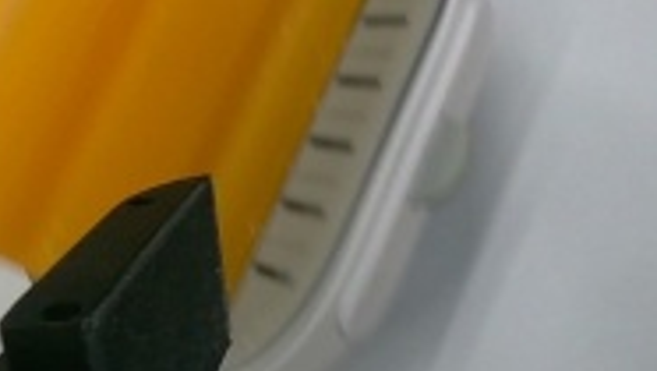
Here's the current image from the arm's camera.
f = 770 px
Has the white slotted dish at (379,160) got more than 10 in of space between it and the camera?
no
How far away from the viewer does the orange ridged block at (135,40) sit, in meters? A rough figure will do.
0.17 m
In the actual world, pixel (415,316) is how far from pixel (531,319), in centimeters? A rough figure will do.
3 cm
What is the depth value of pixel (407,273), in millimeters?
209 mm
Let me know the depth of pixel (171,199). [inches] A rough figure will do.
4 in
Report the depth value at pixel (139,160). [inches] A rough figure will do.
7 in
